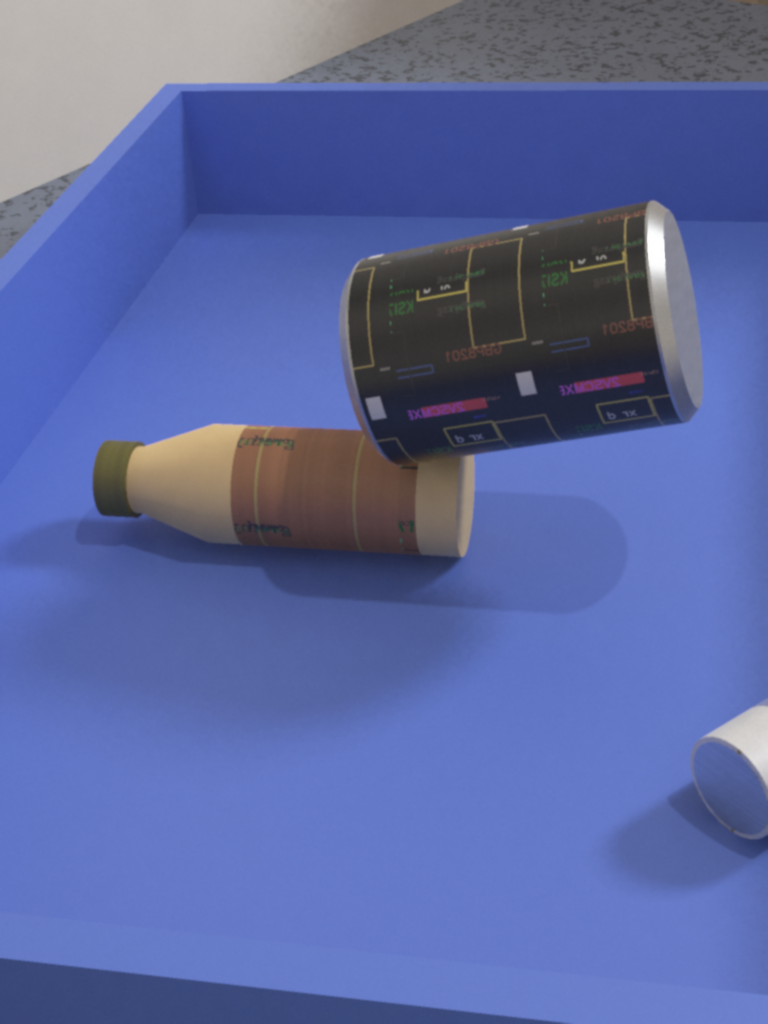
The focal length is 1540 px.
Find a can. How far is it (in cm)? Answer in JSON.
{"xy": [523, 337], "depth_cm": 49.0}
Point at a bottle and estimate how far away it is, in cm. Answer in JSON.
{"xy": [289, 490], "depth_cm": 56.6}
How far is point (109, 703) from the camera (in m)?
0.53
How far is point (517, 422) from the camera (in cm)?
50.7
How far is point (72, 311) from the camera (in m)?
0.71
